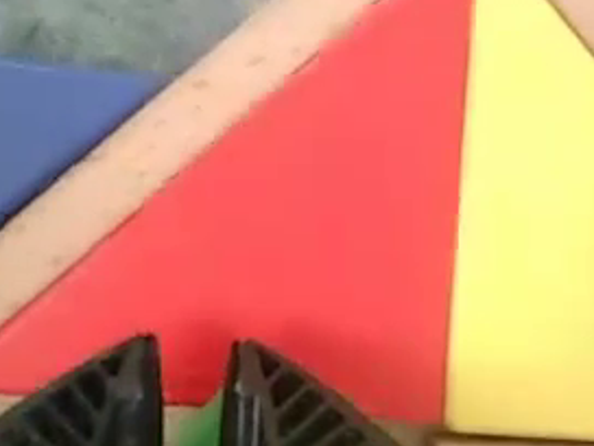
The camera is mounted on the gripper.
What depth would a depth sensor at the camera report for the point at column 68, row 270 in cm? Round it. Number only.

14

At what distance from the camera does the point at column 88, row 420 appear in cm? Round it. Number only.

11

distance camera the point at column 105, row 394
In cm, please. Round it. Number only.

11

Range to the point at column 269, row 182 in cm? Round it. Number only.

14

How far off is the point at column 234, row 134 from whoever took this picture in cm? Round it. Number only.

14

What's the depth to the point at column 269, row 193 in cm? Round it. Number only.

14

